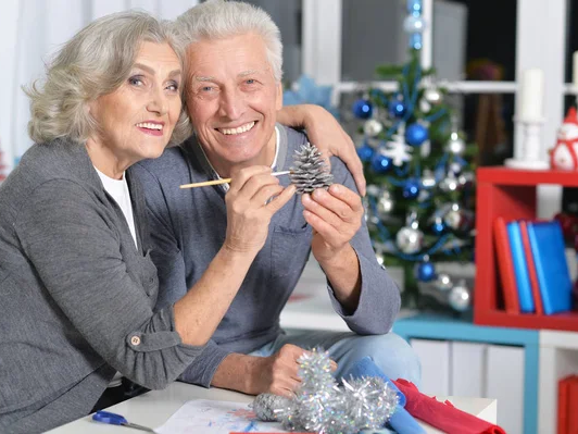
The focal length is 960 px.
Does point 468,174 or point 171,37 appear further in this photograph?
point 468,174

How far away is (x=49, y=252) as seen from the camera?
59.5 inches

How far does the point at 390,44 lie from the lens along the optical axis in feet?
11.3

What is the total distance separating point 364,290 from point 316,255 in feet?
0.39

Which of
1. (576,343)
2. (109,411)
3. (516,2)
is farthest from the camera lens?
(516,2)

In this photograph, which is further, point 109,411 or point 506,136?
point 506,136

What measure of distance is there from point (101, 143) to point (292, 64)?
193 cm

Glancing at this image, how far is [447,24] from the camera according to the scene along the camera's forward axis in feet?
10.9

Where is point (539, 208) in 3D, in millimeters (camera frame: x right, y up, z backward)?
(822, 29, -3153)

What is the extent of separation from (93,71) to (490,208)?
4.93ft

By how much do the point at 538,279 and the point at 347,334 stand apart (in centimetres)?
101

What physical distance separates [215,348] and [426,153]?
1457 mm

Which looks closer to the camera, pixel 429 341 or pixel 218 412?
pixel 218 412

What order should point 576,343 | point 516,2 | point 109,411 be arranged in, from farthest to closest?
point 516,2, point 576,343, point 109,411

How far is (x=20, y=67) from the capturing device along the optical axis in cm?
309

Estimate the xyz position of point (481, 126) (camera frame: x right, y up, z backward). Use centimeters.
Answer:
(66, 31, -328)

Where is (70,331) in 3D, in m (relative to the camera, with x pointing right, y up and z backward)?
(-0.36, -0.19, -1.59)

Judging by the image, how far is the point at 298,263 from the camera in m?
2.12

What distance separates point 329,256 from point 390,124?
131cm

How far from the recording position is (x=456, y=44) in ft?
10.9

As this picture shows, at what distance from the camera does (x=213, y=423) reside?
1.46 metres

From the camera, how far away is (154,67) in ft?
5.55

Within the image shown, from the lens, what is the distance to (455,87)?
10.6 ft
